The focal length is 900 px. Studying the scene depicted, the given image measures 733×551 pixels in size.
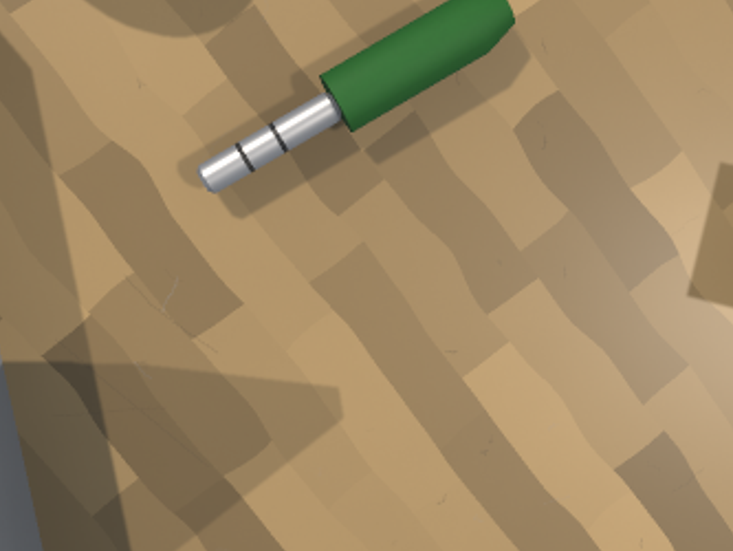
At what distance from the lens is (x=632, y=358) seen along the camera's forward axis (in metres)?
0.192

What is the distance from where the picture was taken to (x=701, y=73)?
0.613ft

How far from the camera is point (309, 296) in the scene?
0.185m

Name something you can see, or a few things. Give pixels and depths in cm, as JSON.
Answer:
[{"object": "plug", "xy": [375, 80], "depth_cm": 16.9}]

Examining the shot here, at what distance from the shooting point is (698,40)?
186 mm

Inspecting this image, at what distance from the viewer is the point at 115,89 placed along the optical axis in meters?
0.178

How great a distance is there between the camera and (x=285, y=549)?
190 mm

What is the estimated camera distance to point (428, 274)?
0.612 ft

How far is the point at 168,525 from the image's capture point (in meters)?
0.187
